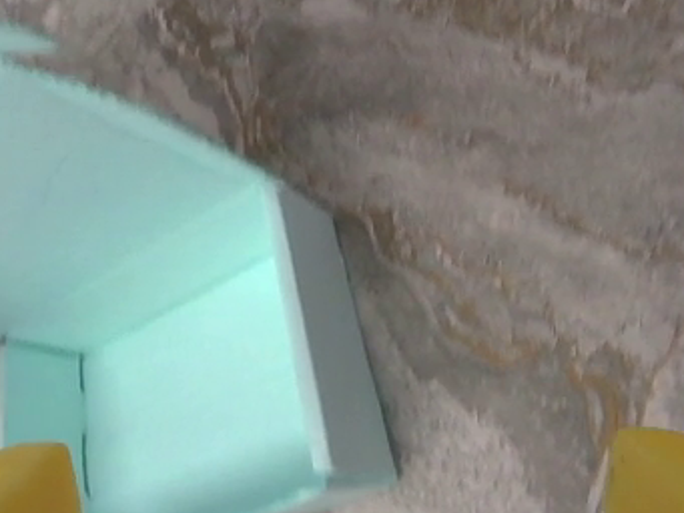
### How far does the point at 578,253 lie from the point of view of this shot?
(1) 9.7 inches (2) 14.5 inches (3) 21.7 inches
(1)

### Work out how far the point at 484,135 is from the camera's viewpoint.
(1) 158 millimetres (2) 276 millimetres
(2)

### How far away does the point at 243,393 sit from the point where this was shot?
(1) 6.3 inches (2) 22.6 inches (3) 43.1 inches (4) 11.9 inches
(4)

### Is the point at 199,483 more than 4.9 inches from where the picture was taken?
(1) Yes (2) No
(1)

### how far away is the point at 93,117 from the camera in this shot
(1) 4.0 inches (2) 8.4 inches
(2)

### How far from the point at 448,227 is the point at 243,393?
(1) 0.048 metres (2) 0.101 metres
(2)

